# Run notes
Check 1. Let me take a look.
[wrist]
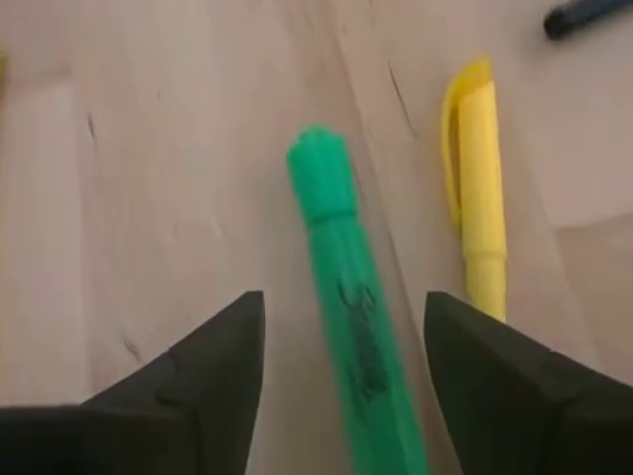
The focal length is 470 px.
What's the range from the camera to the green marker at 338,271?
roughly 0.12 m
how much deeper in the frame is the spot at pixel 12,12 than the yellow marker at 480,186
roughly 0.03 m
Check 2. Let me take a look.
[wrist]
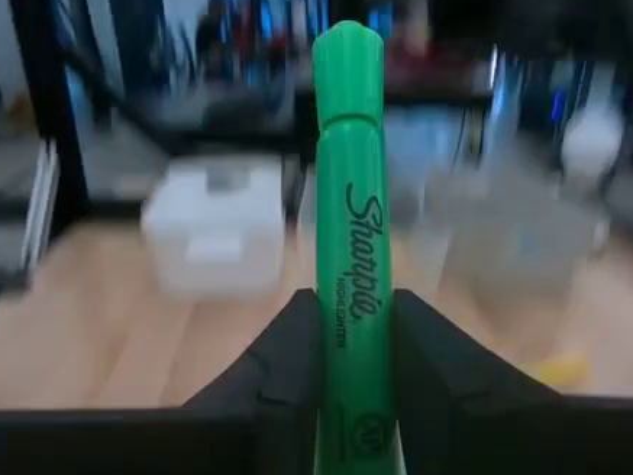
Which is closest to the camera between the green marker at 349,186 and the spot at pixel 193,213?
the green marker at 349,186
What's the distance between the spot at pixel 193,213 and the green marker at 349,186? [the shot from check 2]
roughly 0.53 m
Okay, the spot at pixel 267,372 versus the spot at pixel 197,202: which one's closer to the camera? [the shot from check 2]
the spot at pixel 267,372
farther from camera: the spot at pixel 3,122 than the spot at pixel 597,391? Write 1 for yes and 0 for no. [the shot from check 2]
1
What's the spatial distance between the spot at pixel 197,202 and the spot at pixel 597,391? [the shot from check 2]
roughly 0.47 m
